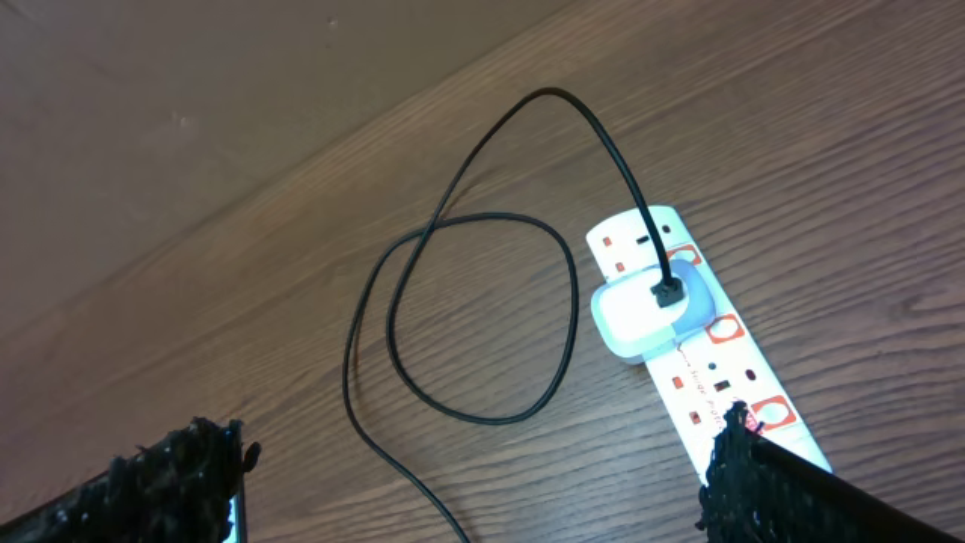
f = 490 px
Prompt: Which way, and how far, should the hand shift sideways to be centered on the white elongated power strip @ (715, 371) in cm? Leave out the unit. Use signs: + is right.
Response: +14

Prompt: what's the forward distance to the white elongated power strip @ (715, 371) from the fingertips along the approach axis
Measure in cm. Leave out the unit.
Response: 17

